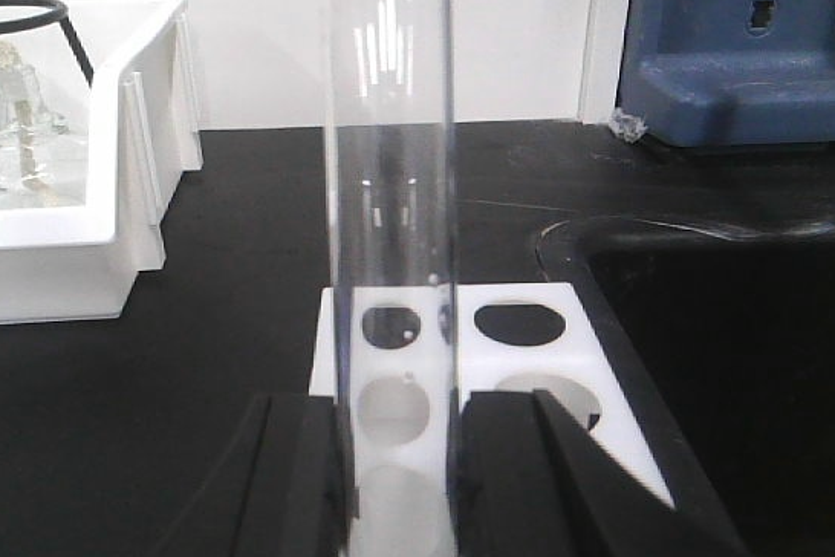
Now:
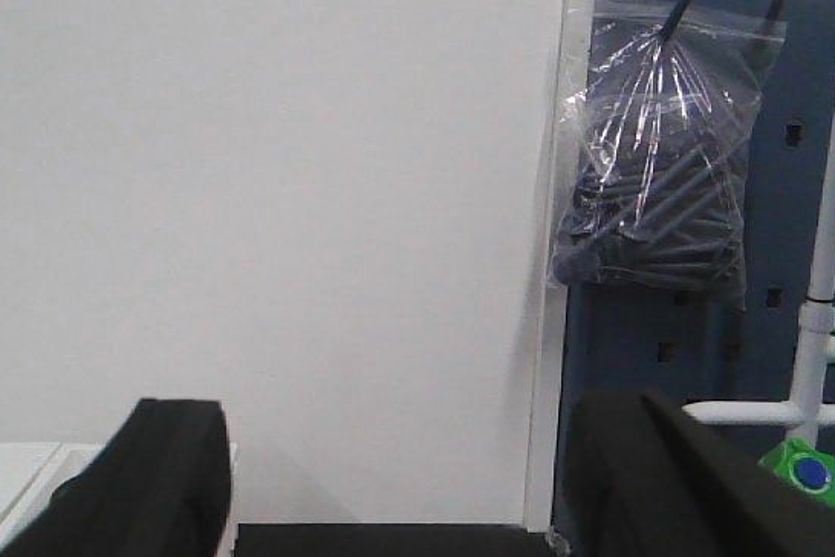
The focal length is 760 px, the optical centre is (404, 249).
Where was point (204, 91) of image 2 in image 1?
out of view
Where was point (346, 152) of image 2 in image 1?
out of view
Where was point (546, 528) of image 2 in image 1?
[609, 117]
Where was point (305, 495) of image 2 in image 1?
[294, 90]
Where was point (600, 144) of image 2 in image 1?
out of view
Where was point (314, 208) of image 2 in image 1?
out of view
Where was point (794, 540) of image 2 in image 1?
on the gripper
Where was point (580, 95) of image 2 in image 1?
out of view
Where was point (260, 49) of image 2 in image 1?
out of view
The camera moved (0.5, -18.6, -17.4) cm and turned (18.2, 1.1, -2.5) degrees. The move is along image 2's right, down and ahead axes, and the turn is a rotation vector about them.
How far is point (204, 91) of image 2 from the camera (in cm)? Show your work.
In image 1: out of view, so can't triangulate
Depth ≈ 69.7 cm
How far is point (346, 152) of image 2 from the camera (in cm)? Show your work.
In image 1: out of view, so can't triangulate
Depth ≈ 71.5 cm
